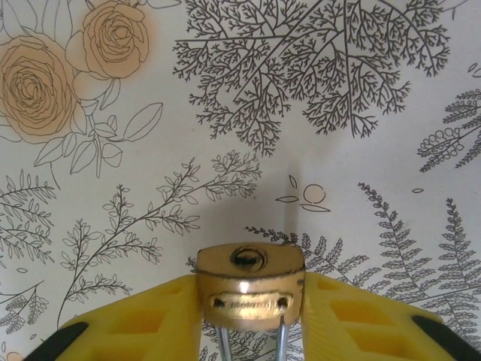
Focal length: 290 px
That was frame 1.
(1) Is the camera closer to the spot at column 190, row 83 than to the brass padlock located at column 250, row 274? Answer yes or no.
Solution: no
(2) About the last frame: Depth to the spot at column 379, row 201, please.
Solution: 0.100 meters
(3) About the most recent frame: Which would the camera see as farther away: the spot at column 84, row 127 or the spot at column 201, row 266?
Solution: the spot at column 84, row 127
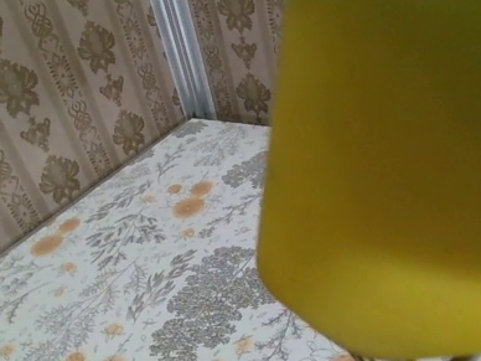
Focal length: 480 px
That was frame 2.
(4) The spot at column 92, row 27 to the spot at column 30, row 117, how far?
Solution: 0.159 meters
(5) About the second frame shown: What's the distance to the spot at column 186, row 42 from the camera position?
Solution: 0.812 meters
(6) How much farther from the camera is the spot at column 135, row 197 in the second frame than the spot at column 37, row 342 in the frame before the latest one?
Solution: 0.500 meters
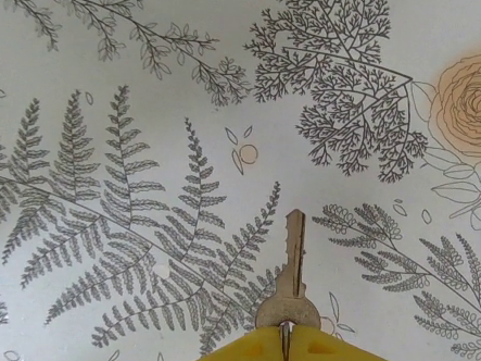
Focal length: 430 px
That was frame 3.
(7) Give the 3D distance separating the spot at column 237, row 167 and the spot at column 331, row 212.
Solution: 0.040 meters
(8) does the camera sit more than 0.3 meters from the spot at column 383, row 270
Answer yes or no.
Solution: no
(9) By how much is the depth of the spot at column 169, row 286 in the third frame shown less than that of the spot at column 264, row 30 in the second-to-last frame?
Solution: 0.553 meters
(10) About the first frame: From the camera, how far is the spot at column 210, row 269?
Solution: 0.080 meters
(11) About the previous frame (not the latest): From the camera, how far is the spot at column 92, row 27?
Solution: 0.702 meters
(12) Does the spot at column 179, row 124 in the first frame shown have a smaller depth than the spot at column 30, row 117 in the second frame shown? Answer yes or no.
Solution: yes
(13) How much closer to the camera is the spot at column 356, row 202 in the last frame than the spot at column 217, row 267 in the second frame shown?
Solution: 0.330 meters
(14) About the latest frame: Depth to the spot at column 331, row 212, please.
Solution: 0.161 meters
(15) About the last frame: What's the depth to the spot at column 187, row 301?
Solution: 0.171 meters
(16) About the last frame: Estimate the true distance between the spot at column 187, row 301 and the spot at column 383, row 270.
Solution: 0.079 meters
